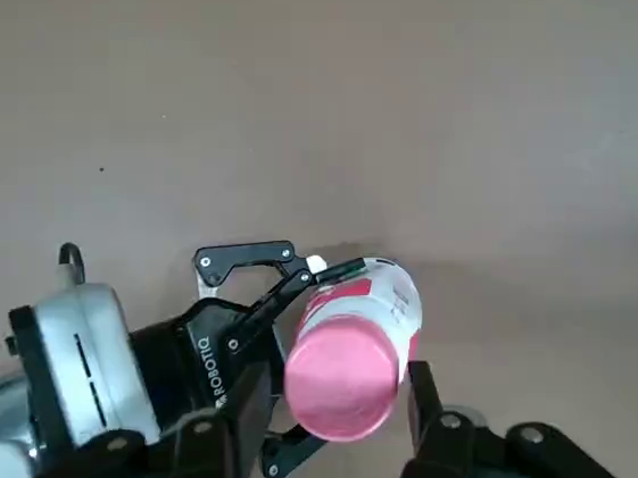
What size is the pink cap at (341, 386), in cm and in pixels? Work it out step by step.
Actual size ≈ 4.0 cm
Opposite edges: (341, 316), (341, 441)
Size in pixels = 441 − 316 = 125 px
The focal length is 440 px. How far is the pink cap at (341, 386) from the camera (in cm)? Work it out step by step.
Distance from the camera = focal length × actual size / size in pixels = 440 × 4.0 / 125 = 14.1 cm
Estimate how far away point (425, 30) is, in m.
0.344
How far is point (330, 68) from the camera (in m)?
0.349
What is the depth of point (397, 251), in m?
0.344
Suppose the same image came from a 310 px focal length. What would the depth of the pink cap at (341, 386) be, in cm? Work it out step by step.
Distance from the camera = focal length × actual size / size in pixels = 310 × 4.0 / 125 = 9.9 cm
